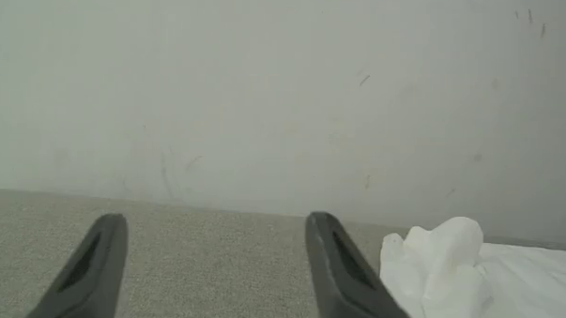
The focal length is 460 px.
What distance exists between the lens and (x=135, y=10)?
1.604 ft

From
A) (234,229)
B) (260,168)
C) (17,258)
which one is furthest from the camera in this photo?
(260,168)

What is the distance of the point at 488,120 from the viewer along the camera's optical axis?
548 mm

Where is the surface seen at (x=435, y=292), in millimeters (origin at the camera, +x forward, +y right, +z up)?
(336, 105, -93)

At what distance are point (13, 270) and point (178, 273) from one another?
127 millimetres

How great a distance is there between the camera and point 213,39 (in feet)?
1.654

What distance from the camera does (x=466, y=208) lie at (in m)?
0.597

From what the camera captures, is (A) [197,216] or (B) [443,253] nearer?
(B) [443,253]

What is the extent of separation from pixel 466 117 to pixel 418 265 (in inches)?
9.07

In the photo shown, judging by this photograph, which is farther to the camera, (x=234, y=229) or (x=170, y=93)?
(x=170, y=93)

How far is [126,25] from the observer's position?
495 millimetres

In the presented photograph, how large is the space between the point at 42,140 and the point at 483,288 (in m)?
0.502

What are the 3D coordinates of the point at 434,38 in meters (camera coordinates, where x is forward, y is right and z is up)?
(0.508, 0.157, 0.127)

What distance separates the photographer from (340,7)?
49.2 cm

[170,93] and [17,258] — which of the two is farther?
[170,93]

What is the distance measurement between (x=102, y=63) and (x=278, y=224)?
10.76 inches

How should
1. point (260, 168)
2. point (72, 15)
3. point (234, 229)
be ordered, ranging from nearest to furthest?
point (234, 229)
point (72, 15)
point (260, 168)

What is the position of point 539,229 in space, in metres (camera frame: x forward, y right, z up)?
(0.610, 0.316, -0.088)

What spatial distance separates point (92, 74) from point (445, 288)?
423 mm

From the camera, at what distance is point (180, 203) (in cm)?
59.0

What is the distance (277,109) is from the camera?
1.769ft

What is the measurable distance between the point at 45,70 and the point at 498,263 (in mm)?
510

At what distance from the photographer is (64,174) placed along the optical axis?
1.877 ft
